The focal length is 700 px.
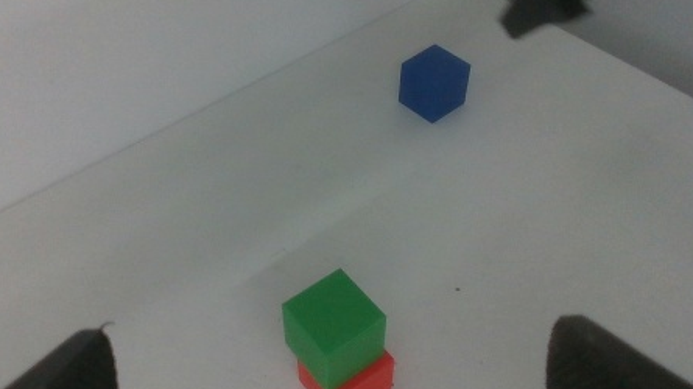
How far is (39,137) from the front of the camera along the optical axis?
64.6 cm

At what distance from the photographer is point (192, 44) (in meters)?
0.702

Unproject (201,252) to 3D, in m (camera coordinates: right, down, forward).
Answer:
(-0.129, 0.052, 0.624)

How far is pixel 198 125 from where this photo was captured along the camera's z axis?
736 millimetres

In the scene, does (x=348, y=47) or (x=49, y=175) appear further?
(x=348, y=47)

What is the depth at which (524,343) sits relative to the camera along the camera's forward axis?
55.5cm

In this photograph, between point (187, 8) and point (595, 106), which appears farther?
point (595, 106)

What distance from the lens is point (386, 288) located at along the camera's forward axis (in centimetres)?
59.3

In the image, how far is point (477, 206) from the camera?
0.650 metres

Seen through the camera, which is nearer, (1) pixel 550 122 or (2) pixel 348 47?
(1) pixel 550 122

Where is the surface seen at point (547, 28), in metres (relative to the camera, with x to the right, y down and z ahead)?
(0.230, -0.191, 0.825)

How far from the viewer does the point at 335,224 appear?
64.1 centimetres

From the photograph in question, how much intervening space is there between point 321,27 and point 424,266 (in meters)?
0.342

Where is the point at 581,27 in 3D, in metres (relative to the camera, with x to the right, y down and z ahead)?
(0.335, -0.239, 1.026)

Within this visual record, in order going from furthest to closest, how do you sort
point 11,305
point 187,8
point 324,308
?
point 187,8 → point 11,305 → point 324,308

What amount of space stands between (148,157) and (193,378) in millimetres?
258

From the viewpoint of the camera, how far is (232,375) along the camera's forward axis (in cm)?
54.3

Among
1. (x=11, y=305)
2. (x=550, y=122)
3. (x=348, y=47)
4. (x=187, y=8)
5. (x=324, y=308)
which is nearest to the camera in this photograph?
(x=324, y=308)

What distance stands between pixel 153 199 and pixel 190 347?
0.172 meters

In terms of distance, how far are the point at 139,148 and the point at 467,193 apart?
33.3 centimetres

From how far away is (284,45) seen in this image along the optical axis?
0.791 meters

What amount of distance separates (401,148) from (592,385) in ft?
1.989

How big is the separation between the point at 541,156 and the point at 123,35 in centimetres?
41.0
